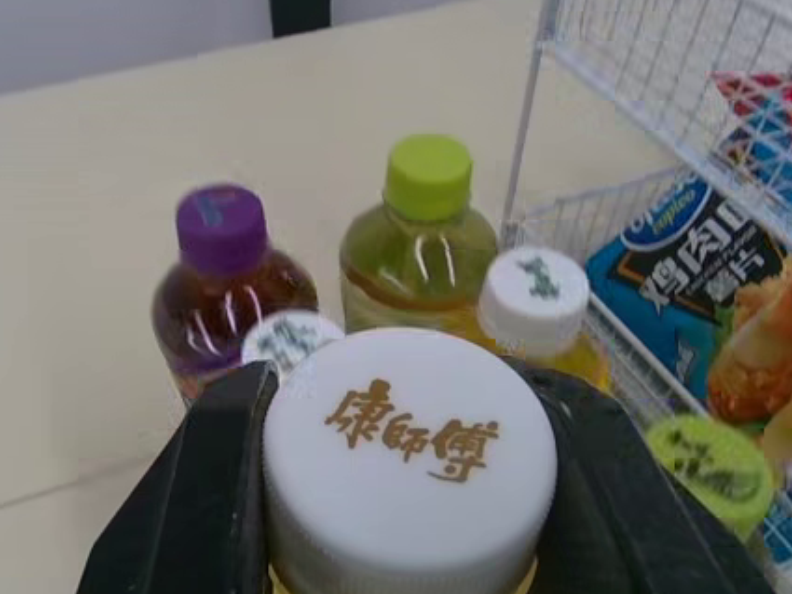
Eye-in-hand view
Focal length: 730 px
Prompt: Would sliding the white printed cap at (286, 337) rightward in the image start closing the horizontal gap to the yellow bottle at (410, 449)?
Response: yes

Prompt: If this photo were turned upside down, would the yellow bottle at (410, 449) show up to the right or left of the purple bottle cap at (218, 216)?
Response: left

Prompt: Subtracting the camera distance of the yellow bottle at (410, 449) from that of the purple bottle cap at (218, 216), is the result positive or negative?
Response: positive

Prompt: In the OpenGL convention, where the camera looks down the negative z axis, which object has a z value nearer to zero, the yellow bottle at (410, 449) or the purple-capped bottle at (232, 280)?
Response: the yellow bottle

